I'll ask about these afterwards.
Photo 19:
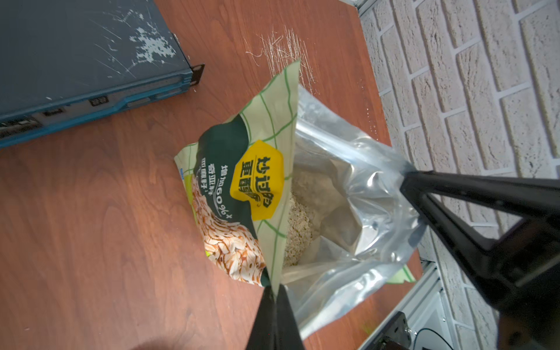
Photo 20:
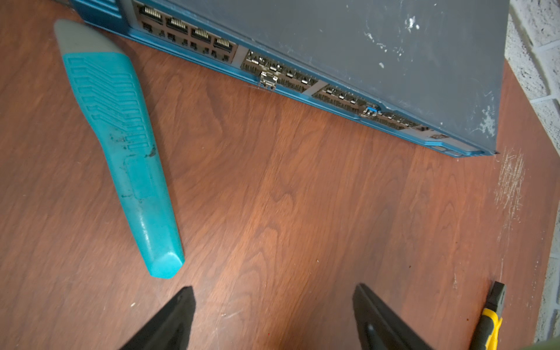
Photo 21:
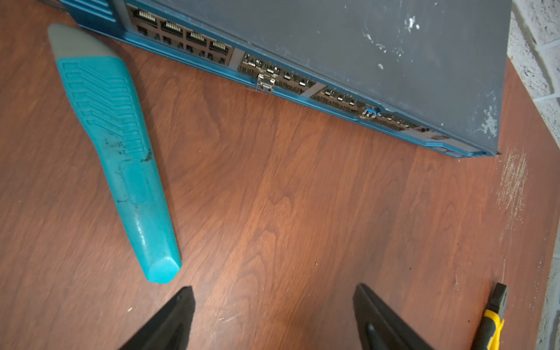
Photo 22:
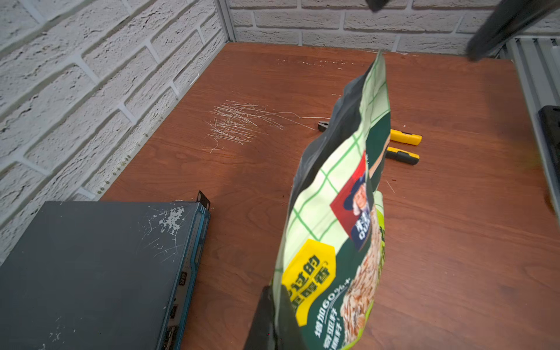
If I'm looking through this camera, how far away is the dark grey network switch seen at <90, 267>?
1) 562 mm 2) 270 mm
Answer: 2
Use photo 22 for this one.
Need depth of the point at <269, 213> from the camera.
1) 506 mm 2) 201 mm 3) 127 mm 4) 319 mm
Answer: 4
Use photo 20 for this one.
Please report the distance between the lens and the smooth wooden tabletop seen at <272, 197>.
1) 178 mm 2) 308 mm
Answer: 1
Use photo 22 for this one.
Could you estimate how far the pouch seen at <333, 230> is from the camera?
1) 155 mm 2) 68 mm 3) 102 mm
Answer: 3
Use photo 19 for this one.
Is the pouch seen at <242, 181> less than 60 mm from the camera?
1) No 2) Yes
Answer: 1
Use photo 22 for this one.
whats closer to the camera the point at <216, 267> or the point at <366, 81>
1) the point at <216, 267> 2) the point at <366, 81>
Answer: 2
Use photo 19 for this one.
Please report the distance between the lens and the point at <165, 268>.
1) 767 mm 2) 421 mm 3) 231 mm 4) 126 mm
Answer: 3
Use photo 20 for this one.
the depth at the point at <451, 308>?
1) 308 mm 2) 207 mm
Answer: 1
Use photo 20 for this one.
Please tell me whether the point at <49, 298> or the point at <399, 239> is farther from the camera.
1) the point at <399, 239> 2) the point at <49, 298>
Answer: 1
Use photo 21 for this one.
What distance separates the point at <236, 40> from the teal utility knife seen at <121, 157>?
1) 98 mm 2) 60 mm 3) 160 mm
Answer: 1
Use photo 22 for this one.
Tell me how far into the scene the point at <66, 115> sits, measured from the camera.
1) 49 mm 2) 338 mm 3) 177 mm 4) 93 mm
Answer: 2
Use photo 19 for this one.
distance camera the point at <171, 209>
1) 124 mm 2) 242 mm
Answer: 2
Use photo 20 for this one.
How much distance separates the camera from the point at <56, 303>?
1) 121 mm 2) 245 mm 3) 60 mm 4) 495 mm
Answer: 1
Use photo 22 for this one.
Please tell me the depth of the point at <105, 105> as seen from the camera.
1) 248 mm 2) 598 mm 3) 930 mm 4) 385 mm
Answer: 4
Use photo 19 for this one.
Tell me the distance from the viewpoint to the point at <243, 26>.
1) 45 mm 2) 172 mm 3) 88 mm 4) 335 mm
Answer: 4
